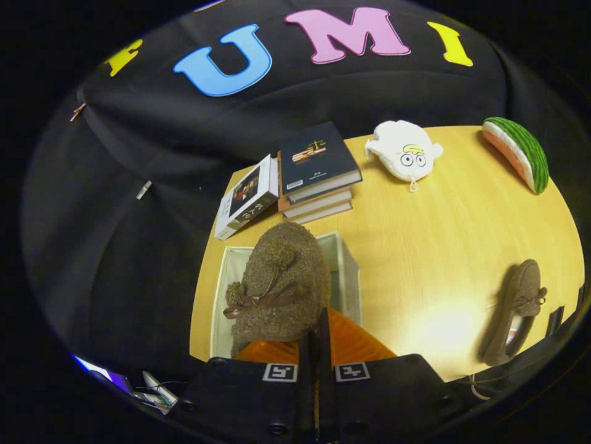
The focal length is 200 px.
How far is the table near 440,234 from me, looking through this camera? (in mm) 332 mm
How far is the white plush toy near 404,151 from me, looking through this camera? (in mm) 385 mm
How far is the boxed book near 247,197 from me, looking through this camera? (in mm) 523 mm
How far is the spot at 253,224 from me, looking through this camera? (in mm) 599 mm
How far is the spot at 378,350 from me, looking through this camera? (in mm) 75 mm
